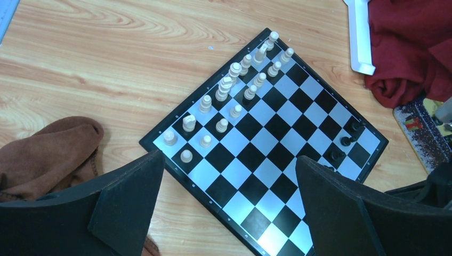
Prompt: With respect to the gripper, is the red garment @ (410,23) located on the left or on the right?
Response: right

Prompt: With respect to the gripper, is the brown cloth @ (47,164) located on the left or on the right?
Response: left

Prompt: With respect to the gripper, is the board @ (297,117) located on the left or on the right?
Response: right

